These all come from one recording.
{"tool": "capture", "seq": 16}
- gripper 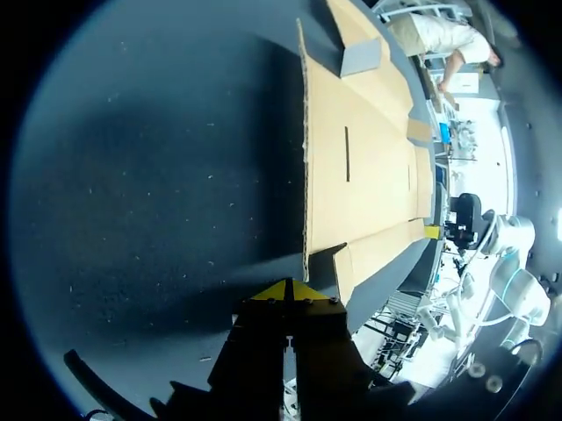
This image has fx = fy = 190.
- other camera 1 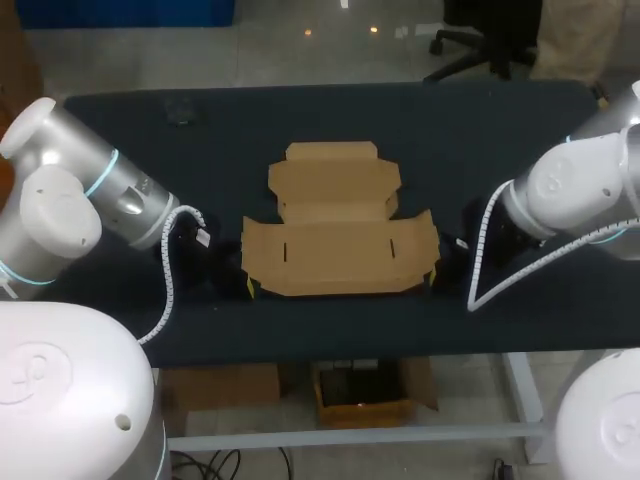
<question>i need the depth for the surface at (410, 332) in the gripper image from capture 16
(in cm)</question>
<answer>The surface at (410, 332) in the gripper image from capture 16 sits about 133.4 cm away.</answer>
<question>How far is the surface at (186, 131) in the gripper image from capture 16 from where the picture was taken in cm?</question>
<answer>Maybe 6.1 cm.</answer>
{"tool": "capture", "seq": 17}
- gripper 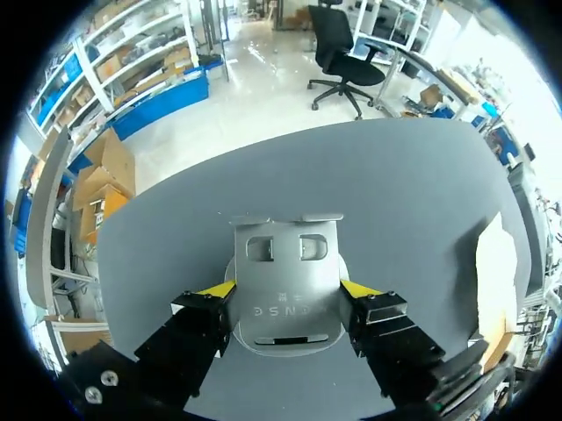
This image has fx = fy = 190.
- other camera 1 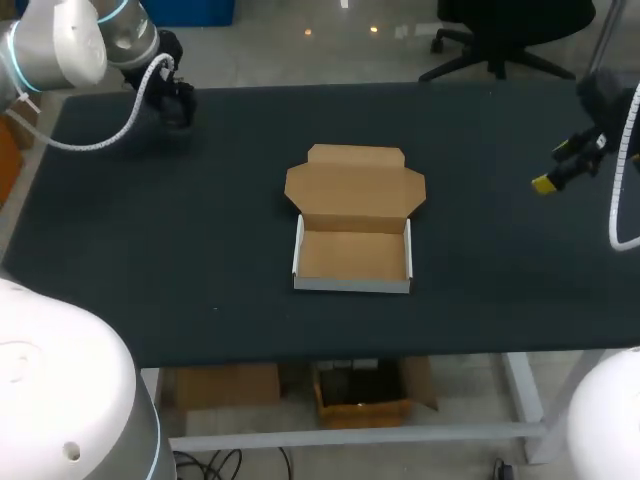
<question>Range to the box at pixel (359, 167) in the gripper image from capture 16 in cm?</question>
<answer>Looks like 14.3 cm.</answer>
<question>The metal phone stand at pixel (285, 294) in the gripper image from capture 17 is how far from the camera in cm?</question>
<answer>9.8 cm, roughly.</answer>
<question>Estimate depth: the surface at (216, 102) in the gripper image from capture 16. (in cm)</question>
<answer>Maybe 6.6 cm.</answer>
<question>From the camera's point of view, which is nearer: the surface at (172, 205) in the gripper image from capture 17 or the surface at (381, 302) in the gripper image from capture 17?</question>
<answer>It looks like the surface at (381, 302) in the gripper image from capture 17 is nearer.</answer>
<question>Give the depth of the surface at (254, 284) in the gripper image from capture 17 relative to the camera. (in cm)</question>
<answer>Roughly 9.9 cm from the viewpoint.</answer>
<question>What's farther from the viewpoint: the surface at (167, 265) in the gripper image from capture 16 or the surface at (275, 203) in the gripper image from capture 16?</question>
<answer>the surface at (275, 203) in the gripper image from capture 16</answer>
